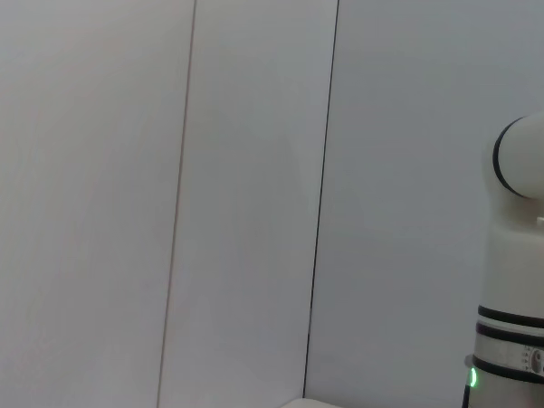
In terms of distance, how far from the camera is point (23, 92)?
0.417m

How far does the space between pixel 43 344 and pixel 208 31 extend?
368mm

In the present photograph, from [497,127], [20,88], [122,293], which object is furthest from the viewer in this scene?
[497,127]

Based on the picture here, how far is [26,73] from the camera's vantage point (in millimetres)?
419

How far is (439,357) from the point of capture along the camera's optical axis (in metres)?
0.856

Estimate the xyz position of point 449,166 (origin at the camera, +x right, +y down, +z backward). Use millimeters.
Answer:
(272, -58, -850)

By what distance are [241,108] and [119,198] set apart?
0.234 m

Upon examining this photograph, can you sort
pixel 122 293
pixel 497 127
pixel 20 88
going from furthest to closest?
pixel 497 127, pixel 122 293, pixel 20 88

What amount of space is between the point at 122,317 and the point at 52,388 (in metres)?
0.090

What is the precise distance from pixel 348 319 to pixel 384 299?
0.224 feet

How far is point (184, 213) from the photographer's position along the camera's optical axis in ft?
1.984

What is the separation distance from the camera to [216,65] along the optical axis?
640 millimetres

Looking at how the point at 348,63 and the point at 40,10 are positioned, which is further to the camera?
the point at 348,63

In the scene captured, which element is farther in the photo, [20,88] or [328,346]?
[328,346]

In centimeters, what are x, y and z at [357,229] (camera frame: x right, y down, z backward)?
(14.1, 4.2, -90.1)

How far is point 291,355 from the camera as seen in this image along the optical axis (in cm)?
87.1

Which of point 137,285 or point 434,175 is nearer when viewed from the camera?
point 137,285

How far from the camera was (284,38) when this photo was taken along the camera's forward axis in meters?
0.772

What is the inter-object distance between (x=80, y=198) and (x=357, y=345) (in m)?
0.576

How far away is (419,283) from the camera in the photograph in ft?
2.845

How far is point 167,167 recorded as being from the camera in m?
0.573

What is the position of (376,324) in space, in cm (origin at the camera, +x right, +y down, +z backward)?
(16.9, 19.5, -89.1)

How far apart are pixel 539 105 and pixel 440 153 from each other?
0.491ft
